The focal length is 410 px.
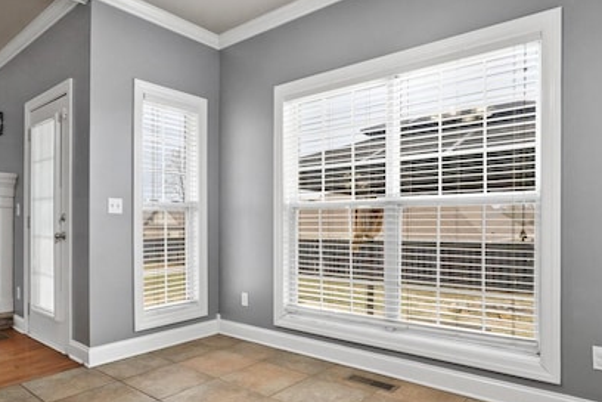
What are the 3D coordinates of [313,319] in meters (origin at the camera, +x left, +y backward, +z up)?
(-0.09, -3.29, -0.96)

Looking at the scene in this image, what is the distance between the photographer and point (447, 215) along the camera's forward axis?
108 inches

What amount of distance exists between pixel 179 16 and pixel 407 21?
76.8 inches

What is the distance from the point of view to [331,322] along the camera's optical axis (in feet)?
10.4

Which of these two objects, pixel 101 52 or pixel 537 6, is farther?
pixel 101 52

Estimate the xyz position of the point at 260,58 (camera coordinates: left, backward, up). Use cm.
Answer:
(38, -377, 126)

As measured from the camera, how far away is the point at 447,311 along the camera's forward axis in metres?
2.71

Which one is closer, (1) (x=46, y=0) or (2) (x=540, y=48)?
(2) (x=540, y=48)

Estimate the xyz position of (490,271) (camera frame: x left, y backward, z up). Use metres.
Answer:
(-1.13, -2.58, -0.43)

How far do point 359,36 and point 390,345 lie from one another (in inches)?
87.7

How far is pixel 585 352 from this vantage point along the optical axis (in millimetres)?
2253

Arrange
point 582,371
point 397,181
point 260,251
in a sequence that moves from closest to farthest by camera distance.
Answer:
point 582,371
point 397,181
point 260,251

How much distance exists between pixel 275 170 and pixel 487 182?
1.66 metres

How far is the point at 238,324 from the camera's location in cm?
374

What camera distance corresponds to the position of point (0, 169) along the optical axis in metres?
4.40

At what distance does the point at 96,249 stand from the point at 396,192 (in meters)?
2.25

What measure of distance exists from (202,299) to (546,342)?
8.78 ft

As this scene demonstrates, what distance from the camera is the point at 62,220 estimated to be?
3.25 meters

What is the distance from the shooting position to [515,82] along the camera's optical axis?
8.45ft

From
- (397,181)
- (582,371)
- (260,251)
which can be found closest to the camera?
(582,371)

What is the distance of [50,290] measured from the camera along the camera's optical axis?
340 cm

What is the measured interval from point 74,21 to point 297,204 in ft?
7.62

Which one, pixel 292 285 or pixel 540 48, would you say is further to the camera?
pixel 292 285
